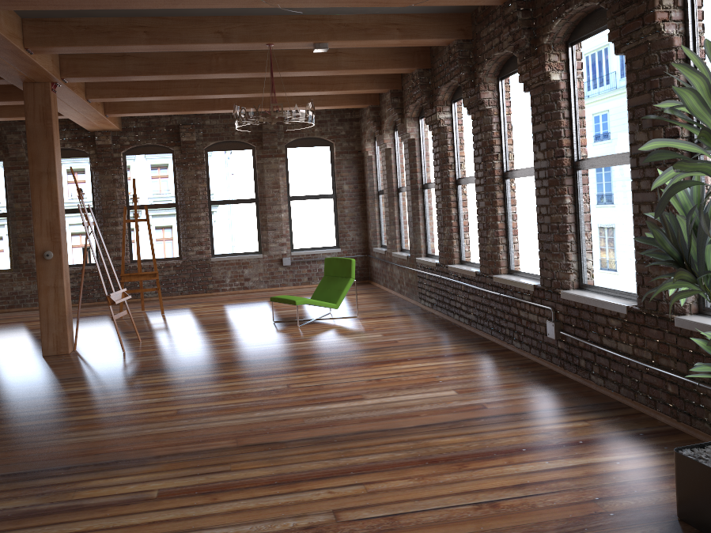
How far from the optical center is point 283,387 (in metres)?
5.95

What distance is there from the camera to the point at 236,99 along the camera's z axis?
1097 cm

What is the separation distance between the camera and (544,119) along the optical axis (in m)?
5.76

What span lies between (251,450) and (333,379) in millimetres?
1725

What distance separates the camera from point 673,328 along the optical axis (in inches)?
171

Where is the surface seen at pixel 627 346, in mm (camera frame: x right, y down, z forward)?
(1866, 548, 4864)

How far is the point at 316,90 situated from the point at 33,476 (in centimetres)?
680

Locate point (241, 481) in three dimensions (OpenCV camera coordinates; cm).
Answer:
(-63, 118, 395)

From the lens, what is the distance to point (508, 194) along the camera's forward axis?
708 cm

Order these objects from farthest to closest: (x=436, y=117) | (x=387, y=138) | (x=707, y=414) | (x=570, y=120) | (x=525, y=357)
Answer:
(x=387, y=138)
(x=436, y=117)
(x=525, y=357)
(x=570, y=120)
(x=707, y=414)

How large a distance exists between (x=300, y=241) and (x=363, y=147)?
216cm

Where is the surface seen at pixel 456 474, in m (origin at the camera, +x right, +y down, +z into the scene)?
(0.55, 1.12, 3.87)

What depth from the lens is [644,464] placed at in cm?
384

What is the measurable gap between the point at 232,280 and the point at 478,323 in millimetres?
6463

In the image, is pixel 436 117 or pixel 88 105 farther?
pixel 88 105

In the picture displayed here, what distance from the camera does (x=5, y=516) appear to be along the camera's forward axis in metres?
3.66

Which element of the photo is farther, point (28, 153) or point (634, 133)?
point (28, 153)

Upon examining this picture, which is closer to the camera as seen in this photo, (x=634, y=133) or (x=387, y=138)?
(x=634, y=133)

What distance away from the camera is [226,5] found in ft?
17.8

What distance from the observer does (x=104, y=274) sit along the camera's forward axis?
12.6 metres

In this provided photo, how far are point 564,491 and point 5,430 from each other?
3941mm

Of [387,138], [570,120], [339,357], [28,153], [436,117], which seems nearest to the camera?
[570,120]

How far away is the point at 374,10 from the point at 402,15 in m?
4.22
